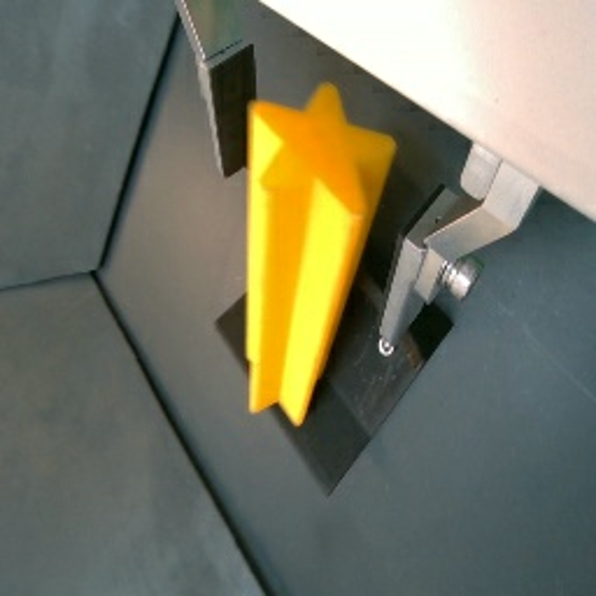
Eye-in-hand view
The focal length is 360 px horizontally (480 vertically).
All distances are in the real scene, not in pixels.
spatial distance pixel (119, 413) to pixel (175, 317) = 9 centimeters
measured depth of pixel (110, 140) = 34 centimeters
depth order pixel (576, 401) vs pixel (264, 210) - farther = pixel (576, 401)
range delta pixel (259, 431) minus pixel (578, 233) = 12 centimeters
point-to-point distance pixel (259, 431)–pixel (576, 401) = 21 centimeters
direct distance pixel (110, 140)–pixel (578, 233) = 37 centimeters
